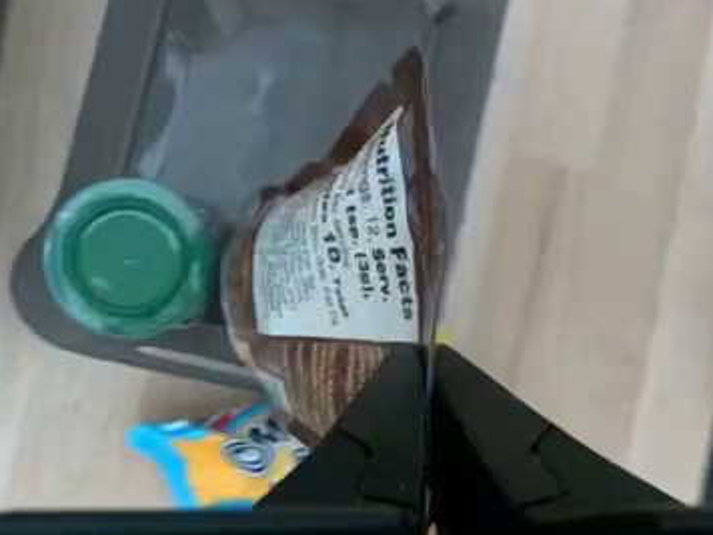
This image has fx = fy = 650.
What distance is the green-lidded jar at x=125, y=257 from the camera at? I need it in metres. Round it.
0.18 metres
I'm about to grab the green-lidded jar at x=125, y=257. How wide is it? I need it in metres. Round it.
0.05 metres
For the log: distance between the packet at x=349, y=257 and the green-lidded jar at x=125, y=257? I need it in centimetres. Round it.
8 centimetres
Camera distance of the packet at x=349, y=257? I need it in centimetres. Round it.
12 centimetres
